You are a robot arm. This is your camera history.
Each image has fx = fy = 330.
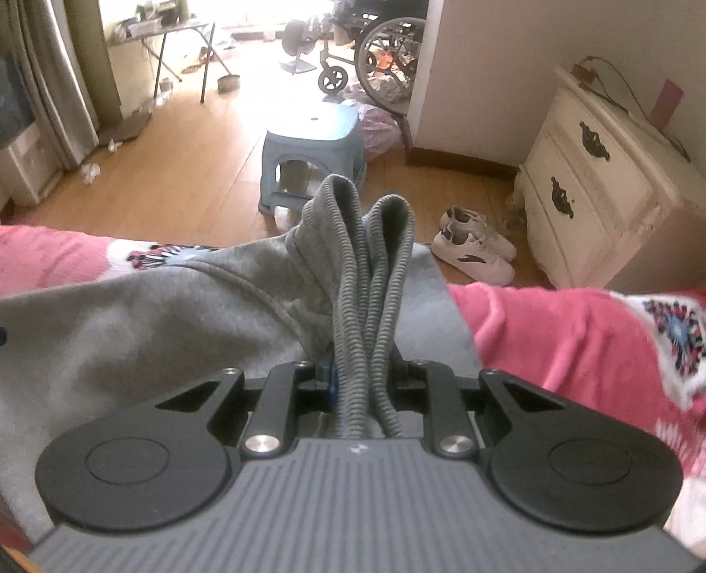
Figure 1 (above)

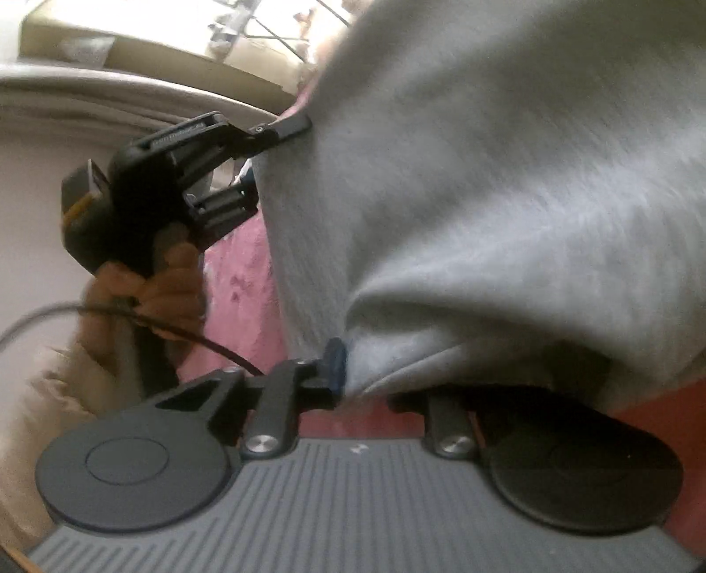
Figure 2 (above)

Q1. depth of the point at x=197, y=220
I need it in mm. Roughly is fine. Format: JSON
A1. {"value_mm": 194}

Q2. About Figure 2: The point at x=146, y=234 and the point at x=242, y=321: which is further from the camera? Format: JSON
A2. {"value": "point at x=242, y=321"}

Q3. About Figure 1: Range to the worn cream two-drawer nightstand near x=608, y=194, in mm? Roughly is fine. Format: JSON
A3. {"value_mm": 499}

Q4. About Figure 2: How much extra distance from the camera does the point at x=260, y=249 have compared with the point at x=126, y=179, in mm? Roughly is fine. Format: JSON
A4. {"value_mm": 136}

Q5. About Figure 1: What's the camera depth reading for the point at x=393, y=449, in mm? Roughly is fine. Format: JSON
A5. {"value_mm": 56}

